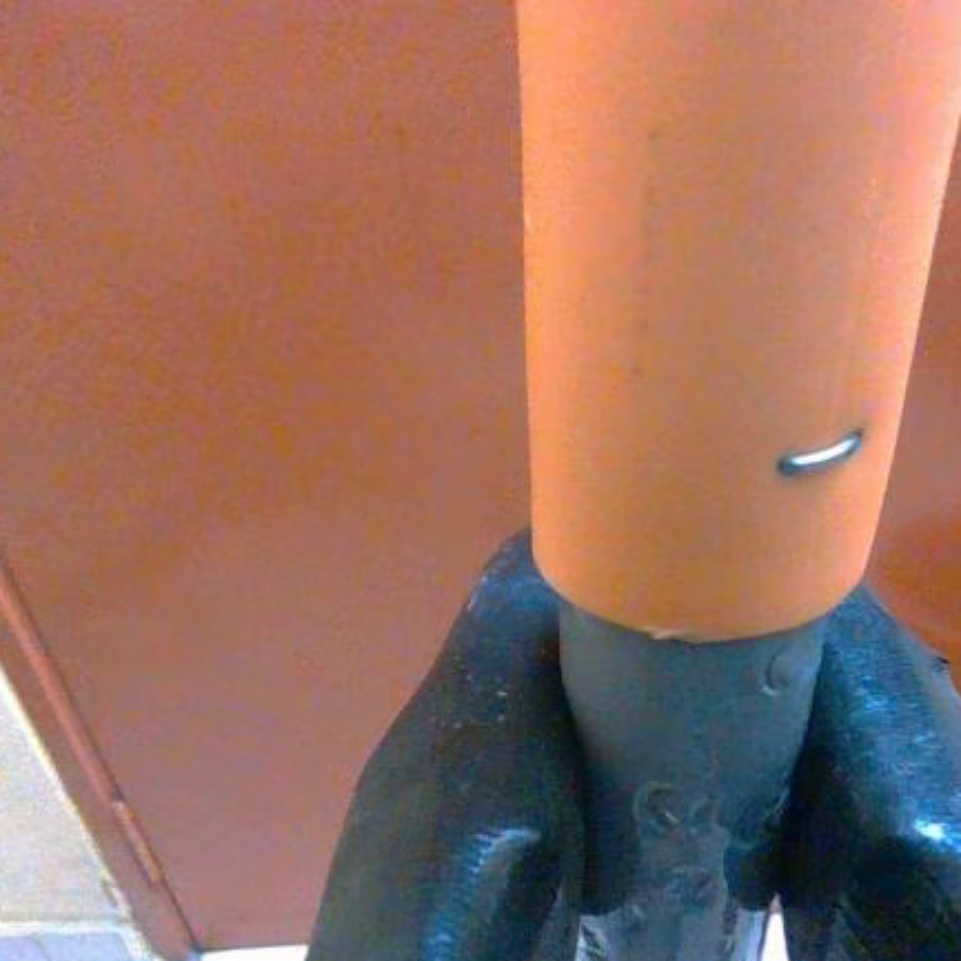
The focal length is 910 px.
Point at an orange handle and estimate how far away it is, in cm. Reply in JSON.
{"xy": [737, 160], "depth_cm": 5.0}
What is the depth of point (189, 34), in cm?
46.6
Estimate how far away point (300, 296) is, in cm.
54.8
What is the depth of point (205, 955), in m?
0.880
